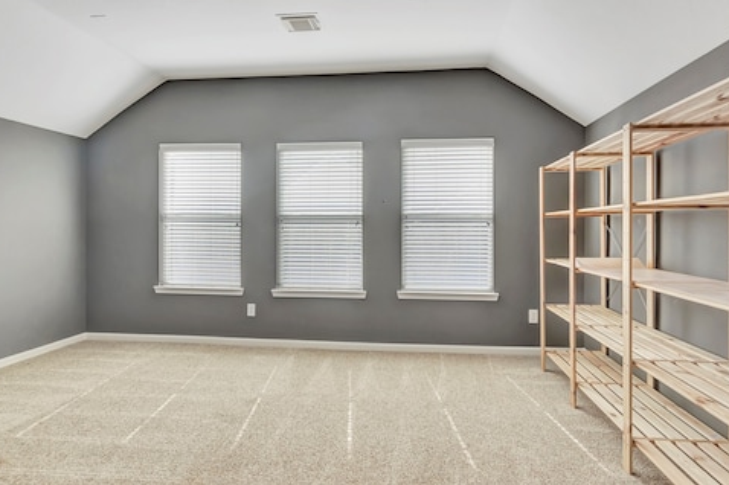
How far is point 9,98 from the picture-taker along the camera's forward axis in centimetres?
365

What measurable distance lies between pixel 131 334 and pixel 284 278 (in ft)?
5.80

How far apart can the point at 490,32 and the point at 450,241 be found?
1855 millimetres

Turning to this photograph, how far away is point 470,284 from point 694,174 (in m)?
2.11

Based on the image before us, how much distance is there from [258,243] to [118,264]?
62.0 inches

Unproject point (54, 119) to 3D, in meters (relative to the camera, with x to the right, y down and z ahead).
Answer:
(-2.95, -1.17, 4.19)

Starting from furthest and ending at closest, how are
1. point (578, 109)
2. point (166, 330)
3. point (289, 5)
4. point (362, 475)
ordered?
1. point (166, 330)
2. point (578, 109)
3. point (289, 5)
4. point (362, 475)

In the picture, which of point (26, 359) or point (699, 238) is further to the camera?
point (26, 359)

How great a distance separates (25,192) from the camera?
4.10 metres

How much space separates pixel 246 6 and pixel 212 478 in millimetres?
2921

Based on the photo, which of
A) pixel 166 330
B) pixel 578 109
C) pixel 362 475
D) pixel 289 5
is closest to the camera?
pixel 362 475

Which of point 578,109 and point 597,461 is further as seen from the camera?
point 578,109

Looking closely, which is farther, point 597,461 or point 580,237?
point 580,237

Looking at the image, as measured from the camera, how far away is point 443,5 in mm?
2978

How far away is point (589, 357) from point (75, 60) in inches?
191

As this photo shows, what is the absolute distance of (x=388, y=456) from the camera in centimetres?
241

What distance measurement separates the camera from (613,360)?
339cm

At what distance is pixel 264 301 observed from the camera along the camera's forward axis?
448 centimetres

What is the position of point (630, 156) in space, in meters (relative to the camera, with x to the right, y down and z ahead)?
(1.29, -0.42, 2.09)

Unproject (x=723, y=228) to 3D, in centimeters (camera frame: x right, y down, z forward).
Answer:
(186, -8, 224)

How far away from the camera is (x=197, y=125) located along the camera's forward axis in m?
4.52

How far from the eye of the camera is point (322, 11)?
3.07 metres

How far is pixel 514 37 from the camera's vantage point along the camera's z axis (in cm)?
332
